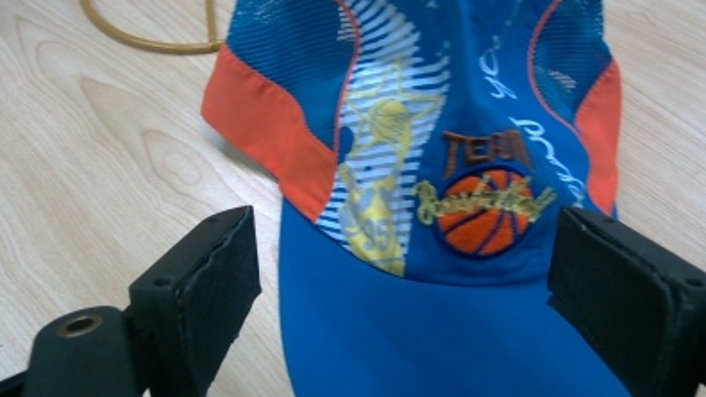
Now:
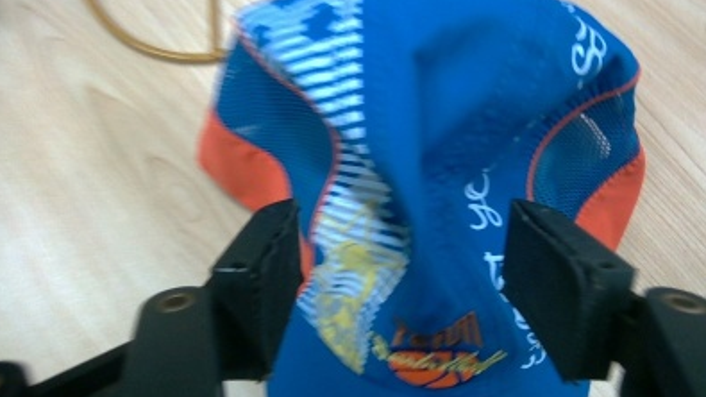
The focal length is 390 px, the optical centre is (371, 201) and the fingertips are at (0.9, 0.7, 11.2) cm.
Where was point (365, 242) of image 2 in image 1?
[398, 93]
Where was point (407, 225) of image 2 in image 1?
[442, 56]
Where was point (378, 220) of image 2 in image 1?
[409, 69]
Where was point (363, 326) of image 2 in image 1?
[402, 199]
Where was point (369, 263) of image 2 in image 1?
[403, 120]
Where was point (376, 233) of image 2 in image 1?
[409, 80]
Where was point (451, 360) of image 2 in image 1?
[506, 187]
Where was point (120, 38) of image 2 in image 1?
[117, 38]
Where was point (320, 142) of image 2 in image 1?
[338, 43]
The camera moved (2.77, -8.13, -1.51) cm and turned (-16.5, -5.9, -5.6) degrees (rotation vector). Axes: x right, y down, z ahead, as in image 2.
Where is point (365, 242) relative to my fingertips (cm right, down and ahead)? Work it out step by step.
Same point in image 1: (398, 93)
Lens distortion: small
Corrected for the turn = (398, 93) rotated by (16.5, 5.9, 5.6) degrees = (464, -39)
Shift in y = -39 - 242 = -281 px
Pixels from centre = -39 - 201 = -240 px
Depth = (focal length * move down - pixels from centre * move ahead) / shift = (390 * (-8.13) - (-240) * (-1.51)) / (-281) = (-3170.7 - 362.4) / (-281) = -3533.1 / (-281) = 12.6 cm
Right of the camera = (x - centre x) * depth / focal length = (365 - 371) * 12.6 / 390 = -0.2 cm
Down from the camera = (y - centre y) * depth / focal length = (242 - 201) * 12.6 / 390 = 1.3 cm
Offset = (right, down, depth) - fingertips = (-0.2, 1.3, 12.6) - (0.9, 0.7, 11.2) = (-1.1, 0.6, 1.4) cm
Between the fingers? maybe
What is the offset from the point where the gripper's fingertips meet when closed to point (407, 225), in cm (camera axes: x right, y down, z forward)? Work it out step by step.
Same point in image 1: (442, 56)
Lens distortion: small
Corrected for the turn = (442, 56) rotated by (16.5, 5.9, 5.6) degrees = (524, -87)
Shift in y = -87 - 225 = -312 px
Pixels from centre = -87 - 201 = -288 px
Depth = (focal length * move down - pixels from centre * move ahead) / shift = (390 * (-8.13) - (-288) * (-1.51)) / (-312) = (-3170.7 - 434.88) / (-312) = -3605.58 / (-312) = 11.6 cm
Right of the camera = (x - centre x) * depth / focal length = (407 - 371) * 11.6 / 390 = 1.1 cm
Down from the camera = (y - centre y) * depth / focal length = (225 - 201) * 11.6 / 390 = 0.7 cm
Offset = (right, down, depth) - fingertips = (1.1, 0.7, 11.6) - (0.9, 0.7, 11.2) = (0.2, 0.0, 0.4) cm
Between the fingers? yes
